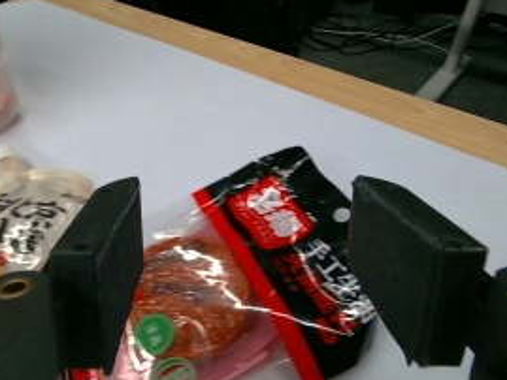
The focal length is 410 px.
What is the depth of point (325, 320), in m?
0.172
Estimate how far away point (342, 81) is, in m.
0.363
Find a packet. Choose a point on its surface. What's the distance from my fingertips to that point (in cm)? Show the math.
Where the fingertips would meet: at (242, 200), depth ~ 11.2 cm
Packet: at (251, 288), depth ~ 18.1 cm
Ahead = object depth - fingertip depth = 18.1 - 11.2 = 6.9 cm
Right of the fingertips ~ 0.9 cm
Down from the fingertips ~ 4.3 cm
Total distance = sqrt(ahead**2 + right**2 + down**2) = sqrt(6.9**2 + 0.9**2 + 4.3**2) = 8.2 cm
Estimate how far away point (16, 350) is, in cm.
5.3
